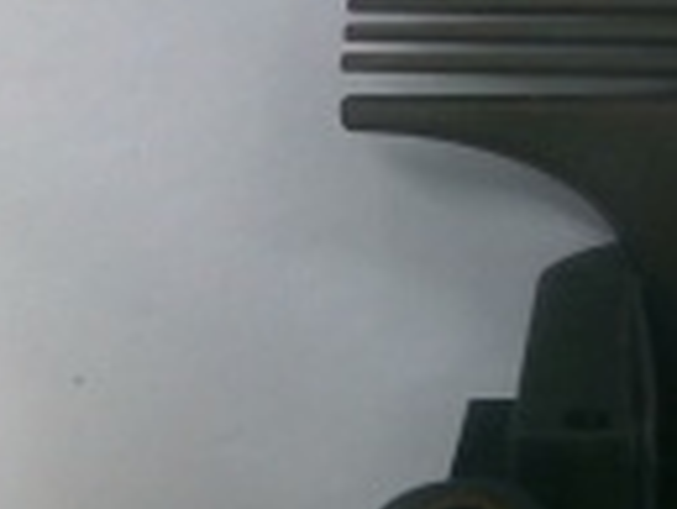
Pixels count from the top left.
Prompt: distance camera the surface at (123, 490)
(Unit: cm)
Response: The surface at (123, 490) lies at roughly 12.7 centimetres from the camera.

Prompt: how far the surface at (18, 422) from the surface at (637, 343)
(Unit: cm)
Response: Straight-line distance, the surface at (18, 422) to the surface at (637, 343): 7.6 centimetres.

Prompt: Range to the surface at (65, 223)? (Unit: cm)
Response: The surface at (65, 223) lies at roughly 12.7 centimetres from the camera.

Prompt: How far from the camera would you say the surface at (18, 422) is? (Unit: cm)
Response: Looking through the camera, the surface at (18, 422) is about 13.0 centimetres away.

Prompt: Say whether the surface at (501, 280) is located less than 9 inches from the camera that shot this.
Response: yes

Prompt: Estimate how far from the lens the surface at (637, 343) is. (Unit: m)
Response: The distance from the camera to the surface at (637, 343) is 0.076 metres.

